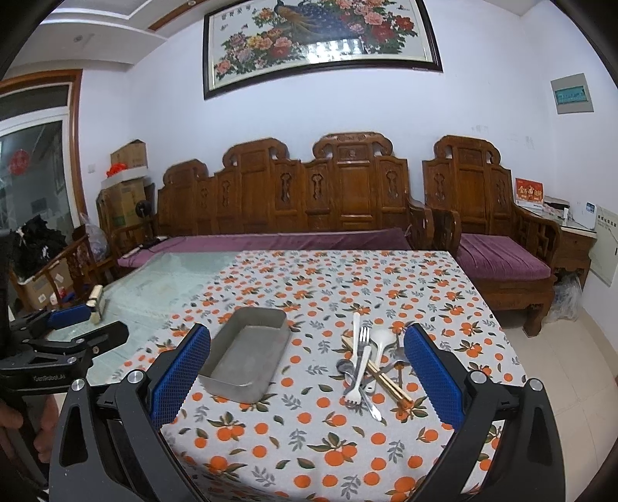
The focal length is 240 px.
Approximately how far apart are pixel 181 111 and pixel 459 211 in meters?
2.35

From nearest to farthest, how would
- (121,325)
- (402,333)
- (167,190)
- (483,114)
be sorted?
(121,325), (402,333), (483,114), (167,190)

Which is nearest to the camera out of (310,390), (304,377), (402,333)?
(310,390)

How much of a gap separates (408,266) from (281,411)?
0.60 metres

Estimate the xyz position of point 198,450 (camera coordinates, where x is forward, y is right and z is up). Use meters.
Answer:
(0.240, -0.162, -0.282)

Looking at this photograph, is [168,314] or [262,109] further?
[262,109]

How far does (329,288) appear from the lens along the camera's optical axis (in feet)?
2.17

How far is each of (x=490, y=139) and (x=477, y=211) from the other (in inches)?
21.50

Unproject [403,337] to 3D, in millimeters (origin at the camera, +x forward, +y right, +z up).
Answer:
(445, 197, -159)

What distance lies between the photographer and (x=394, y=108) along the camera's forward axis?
4.115ft

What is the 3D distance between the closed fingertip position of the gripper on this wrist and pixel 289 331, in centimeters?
37.5

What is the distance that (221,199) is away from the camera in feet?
5.61

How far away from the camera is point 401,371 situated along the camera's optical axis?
1.195 ft

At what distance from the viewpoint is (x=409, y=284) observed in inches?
24.86

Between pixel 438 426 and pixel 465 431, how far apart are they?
0.32 m

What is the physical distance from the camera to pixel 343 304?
58.4cm

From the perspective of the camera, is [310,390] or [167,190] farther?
[167,190]

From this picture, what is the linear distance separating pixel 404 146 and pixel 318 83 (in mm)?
726

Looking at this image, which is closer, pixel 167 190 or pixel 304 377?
pixel 304 377

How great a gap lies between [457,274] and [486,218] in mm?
979

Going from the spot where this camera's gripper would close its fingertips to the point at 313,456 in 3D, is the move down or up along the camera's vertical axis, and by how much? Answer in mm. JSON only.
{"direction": "down", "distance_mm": 229}

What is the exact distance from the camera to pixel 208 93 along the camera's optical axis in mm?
1460

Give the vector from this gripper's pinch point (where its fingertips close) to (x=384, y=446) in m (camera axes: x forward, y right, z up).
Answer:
(0.112, 0.104, -0.219)

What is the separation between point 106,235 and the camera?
1513 mm

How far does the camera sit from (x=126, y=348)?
1.470ft

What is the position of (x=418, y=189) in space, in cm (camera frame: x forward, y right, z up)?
(141.2, 74.1, 47.7)

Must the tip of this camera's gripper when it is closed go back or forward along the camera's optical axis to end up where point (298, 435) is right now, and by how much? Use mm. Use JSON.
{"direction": "forward", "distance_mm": 147}
